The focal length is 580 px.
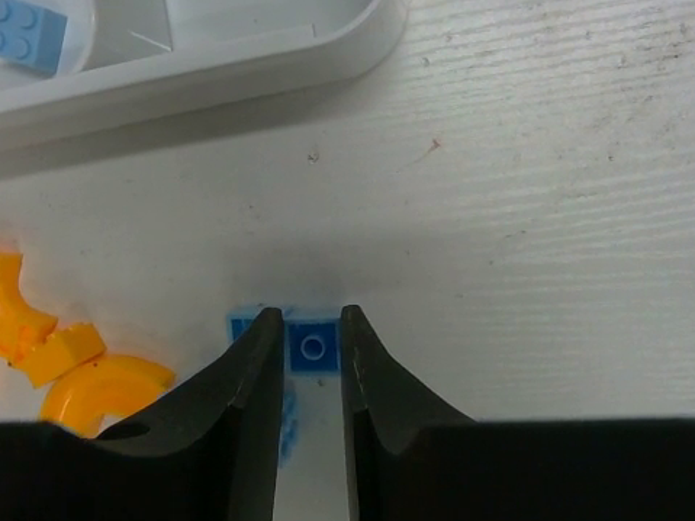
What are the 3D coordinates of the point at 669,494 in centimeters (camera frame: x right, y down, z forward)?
(1.8, 1.3, 3.2)

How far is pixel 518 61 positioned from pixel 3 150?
0.490 ft

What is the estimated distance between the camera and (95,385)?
167 millimetres

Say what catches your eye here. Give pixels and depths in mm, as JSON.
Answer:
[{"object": "little blue brick", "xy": [314, 350], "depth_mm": 161}, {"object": "tray", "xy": [302, 38], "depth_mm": 109}, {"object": "counter", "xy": [563, 183], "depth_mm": 148}]

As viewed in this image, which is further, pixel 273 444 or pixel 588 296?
pixel 588 296

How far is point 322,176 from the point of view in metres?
0.157

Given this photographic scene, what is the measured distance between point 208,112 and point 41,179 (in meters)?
0.057

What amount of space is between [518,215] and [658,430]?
0.400 feet

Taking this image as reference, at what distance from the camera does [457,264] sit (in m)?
0.155

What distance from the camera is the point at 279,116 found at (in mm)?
156

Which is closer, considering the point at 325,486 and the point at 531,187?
the point at 531,187

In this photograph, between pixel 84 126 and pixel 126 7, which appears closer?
pixel 126 7

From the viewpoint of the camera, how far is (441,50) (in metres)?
0.147

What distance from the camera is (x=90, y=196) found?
0.167 meters

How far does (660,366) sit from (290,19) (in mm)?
133

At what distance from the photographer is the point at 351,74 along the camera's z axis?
144mm

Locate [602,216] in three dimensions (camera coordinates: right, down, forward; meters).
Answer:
(0.066, -0.011, 0.148)

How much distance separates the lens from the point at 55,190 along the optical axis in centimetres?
16.8
